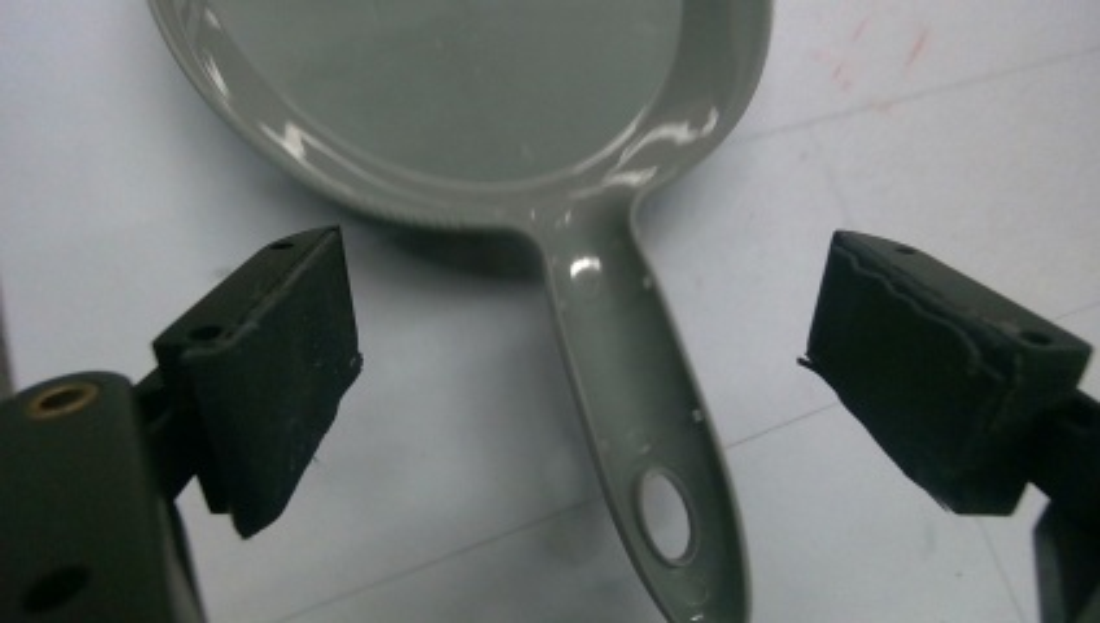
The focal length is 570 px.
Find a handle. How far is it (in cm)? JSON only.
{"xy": [644, 411], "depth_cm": 16.5}
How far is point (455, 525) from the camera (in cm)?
15.2
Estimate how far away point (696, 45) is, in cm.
19.8
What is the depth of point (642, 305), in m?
0.17
